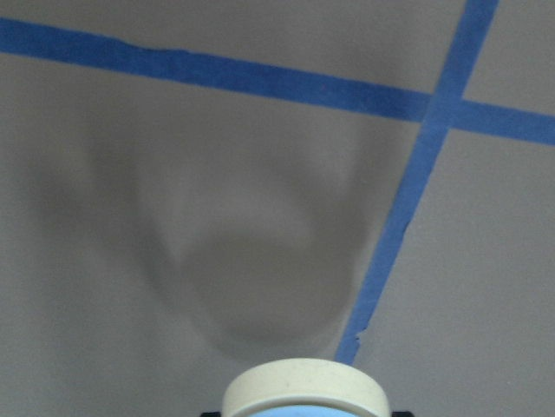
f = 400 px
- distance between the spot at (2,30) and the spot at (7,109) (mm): 24
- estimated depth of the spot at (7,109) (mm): 128
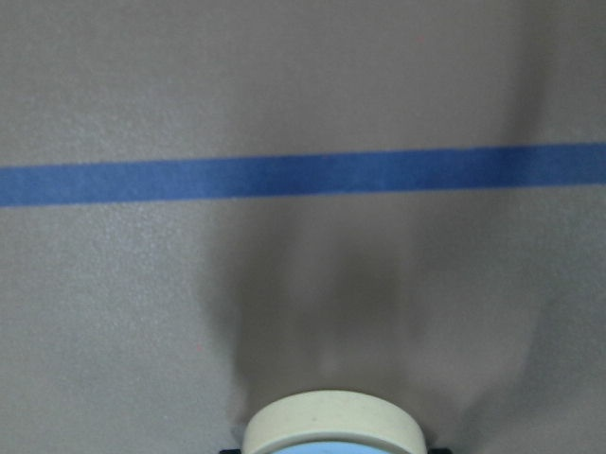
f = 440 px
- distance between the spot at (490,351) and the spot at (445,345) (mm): 15
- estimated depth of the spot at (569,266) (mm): 122
